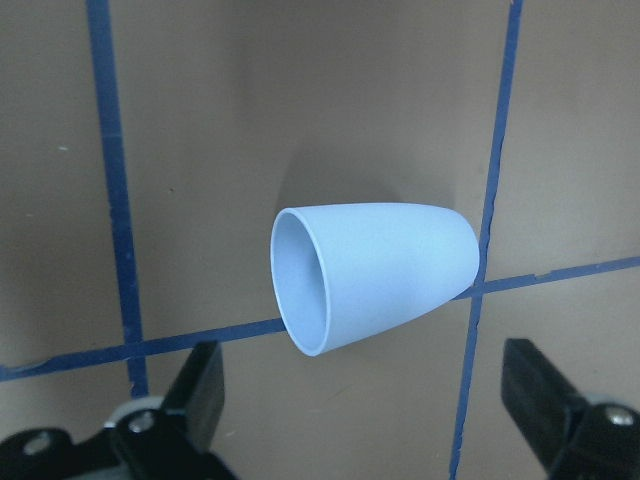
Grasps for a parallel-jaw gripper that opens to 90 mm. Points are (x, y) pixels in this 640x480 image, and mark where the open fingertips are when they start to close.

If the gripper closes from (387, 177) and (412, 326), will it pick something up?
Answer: Yes

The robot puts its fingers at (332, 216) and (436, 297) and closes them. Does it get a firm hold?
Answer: No

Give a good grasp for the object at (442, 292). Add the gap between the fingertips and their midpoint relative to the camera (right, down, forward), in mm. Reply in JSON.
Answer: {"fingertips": [[388, 182], [388, 330]], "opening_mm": 84, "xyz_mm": [36, 10, 251]}

